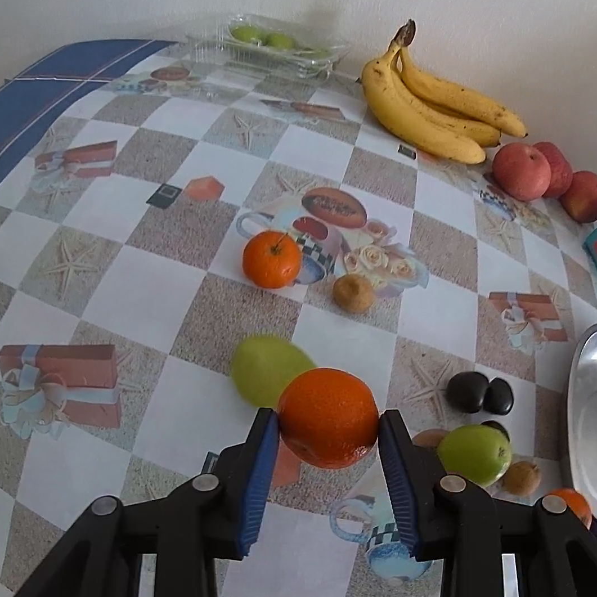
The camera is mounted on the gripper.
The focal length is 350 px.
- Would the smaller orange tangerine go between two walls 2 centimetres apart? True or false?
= false
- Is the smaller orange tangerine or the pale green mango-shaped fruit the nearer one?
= pale green mango-shaped fruit
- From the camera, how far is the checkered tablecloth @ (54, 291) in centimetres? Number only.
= 17.9
